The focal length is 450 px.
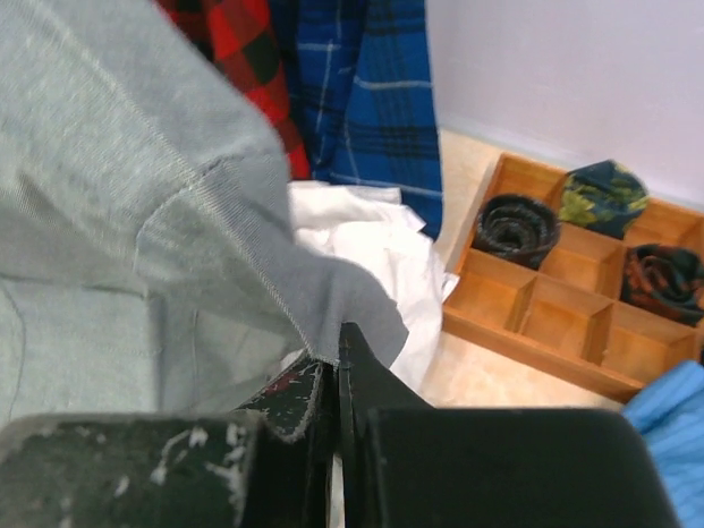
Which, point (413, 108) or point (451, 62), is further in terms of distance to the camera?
point (451, 62)

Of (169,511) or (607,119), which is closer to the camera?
(169,511)

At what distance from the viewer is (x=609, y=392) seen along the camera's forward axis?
461 mm

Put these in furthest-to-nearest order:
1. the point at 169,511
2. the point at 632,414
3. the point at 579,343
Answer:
the point at 579,343, the point at 632,414, the point at 169,511

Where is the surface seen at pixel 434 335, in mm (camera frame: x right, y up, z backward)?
(84, -73, -452)

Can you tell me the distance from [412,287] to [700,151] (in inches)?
17.84

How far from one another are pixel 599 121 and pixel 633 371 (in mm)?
342

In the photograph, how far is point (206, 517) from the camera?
0.096ft

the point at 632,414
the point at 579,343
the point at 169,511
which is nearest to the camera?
the point at 169,511

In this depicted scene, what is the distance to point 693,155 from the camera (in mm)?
590

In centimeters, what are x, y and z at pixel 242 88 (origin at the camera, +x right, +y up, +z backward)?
(-10.6, 16.8, -42.6)

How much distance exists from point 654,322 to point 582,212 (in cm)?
14.5

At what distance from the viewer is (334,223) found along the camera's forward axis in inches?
19.44

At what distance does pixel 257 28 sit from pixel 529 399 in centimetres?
44.5

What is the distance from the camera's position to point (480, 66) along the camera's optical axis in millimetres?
627

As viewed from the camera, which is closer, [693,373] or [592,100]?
[693,373]

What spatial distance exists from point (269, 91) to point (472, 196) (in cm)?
33.1

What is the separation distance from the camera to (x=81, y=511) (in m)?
0.03

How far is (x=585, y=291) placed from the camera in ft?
1.61

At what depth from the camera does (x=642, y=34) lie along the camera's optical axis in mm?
512

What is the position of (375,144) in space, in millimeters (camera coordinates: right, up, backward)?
(24, 121, -449)

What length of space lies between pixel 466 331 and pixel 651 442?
19.3cm

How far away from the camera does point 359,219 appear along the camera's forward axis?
0.48 m
